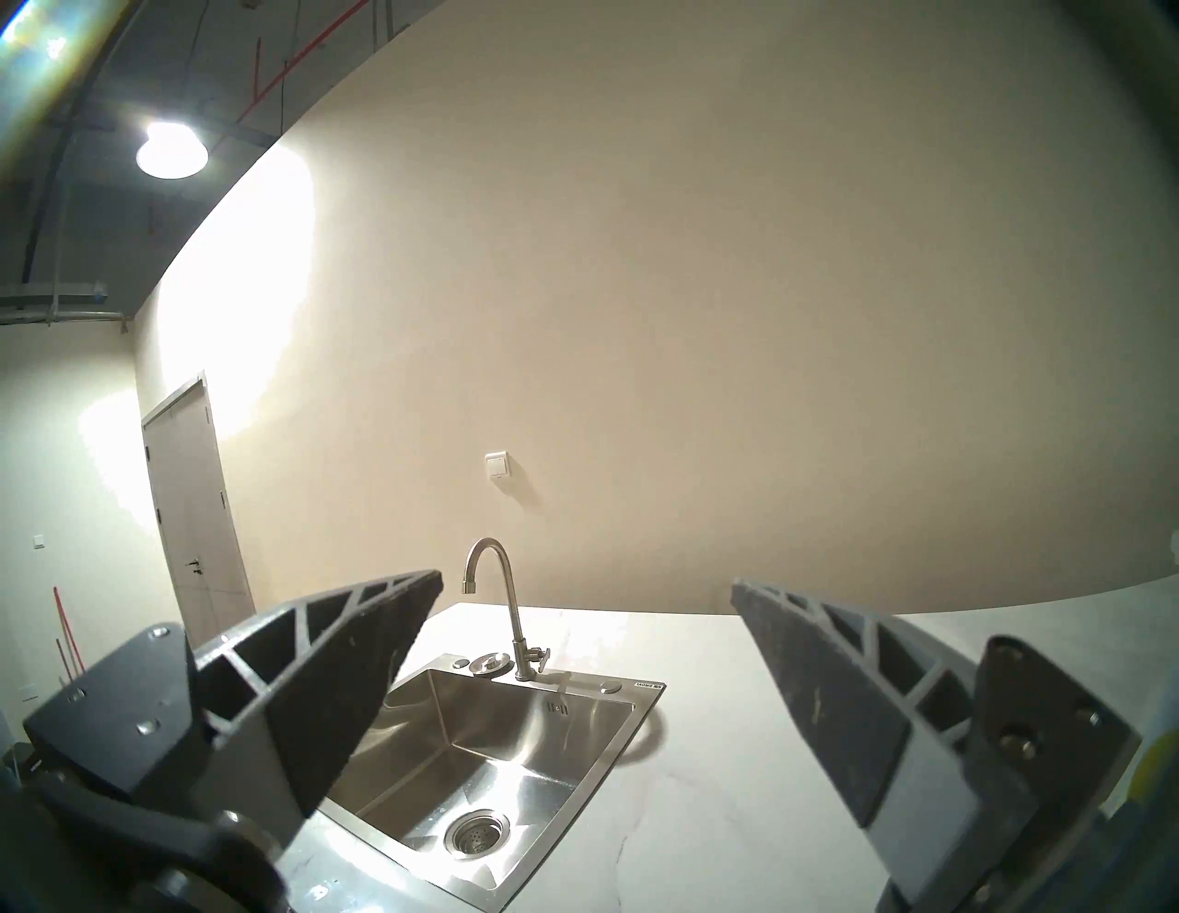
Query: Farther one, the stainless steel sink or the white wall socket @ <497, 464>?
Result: the white wall socket
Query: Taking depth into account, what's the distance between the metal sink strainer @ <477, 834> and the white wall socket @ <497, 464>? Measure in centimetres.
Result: 95.7 cm
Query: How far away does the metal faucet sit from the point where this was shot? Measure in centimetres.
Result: 81.8 cm
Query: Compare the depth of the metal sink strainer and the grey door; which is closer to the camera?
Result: the metal sink strainer
